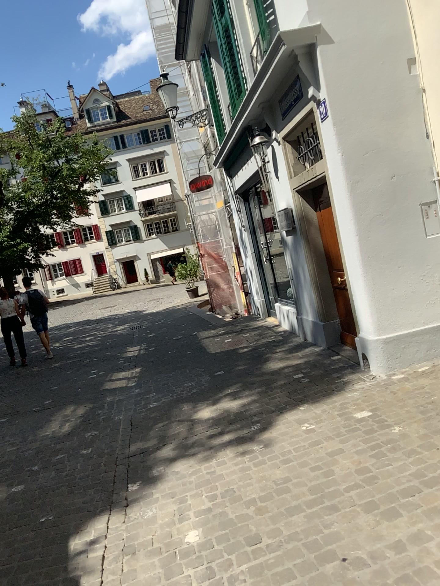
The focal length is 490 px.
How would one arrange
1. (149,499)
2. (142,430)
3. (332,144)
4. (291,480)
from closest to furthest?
1. (291,480)
2. (149,499)
3. (332,144)
4. (142,430)

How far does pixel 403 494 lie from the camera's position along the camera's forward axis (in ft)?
7.87

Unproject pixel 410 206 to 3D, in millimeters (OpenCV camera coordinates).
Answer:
(1651, -744, 4246)

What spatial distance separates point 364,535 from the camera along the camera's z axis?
218cm

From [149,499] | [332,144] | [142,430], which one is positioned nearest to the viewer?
[149,499]

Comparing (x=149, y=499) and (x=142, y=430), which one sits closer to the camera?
(x=149, y=499)

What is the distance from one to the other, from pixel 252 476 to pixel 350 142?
2.84m

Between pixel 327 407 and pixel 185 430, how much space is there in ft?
4.01

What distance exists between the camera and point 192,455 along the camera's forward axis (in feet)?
11.8

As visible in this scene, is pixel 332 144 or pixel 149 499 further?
pixel 332 144

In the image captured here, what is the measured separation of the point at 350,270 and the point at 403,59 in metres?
1.85

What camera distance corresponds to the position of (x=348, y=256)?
171 inches

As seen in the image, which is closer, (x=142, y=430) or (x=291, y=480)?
(x=291, y=480)

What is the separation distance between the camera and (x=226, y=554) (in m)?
2.31

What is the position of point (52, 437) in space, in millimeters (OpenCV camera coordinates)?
(-1649, 1433, 4777)

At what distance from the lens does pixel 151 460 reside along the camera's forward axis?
3.70m

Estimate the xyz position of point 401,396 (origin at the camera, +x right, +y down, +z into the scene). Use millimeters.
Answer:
(1375, 800, 3717)

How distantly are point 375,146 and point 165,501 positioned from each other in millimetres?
3271

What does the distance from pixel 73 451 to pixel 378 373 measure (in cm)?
278

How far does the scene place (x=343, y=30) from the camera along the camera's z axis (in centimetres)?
412

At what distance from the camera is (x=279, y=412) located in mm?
3990

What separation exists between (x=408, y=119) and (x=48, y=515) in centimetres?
414

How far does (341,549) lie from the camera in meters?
2.13
